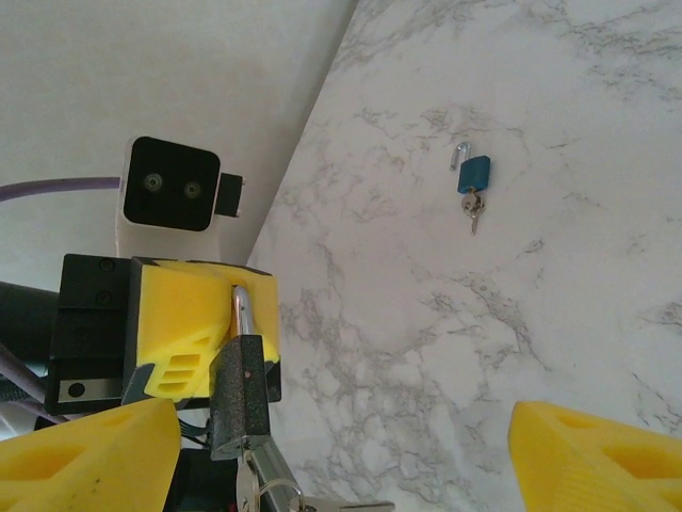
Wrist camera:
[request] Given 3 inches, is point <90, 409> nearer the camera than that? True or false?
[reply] False.
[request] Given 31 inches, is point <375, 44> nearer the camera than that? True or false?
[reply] True.
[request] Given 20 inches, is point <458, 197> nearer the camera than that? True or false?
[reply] True.
